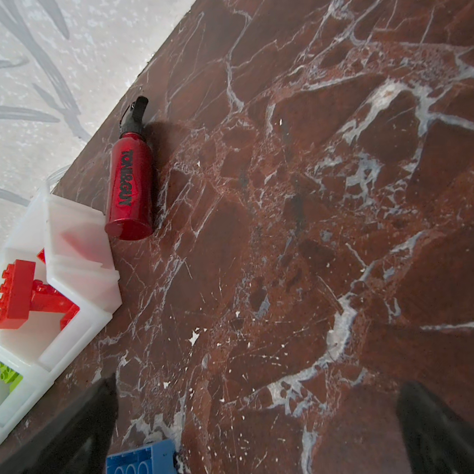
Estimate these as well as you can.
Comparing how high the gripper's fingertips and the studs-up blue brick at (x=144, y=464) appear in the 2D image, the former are higher.
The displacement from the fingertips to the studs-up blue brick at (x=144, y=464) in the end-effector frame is 8.3 centimeters left, 17.1 centimeters down and 6.4 centimeters forward.
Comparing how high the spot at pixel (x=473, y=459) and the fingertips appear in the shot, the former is lower.
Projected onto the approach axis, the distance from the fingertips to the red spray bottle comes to 24.6 centimeters.
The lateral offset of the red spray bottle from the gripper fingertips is 12.9 centimeters left.
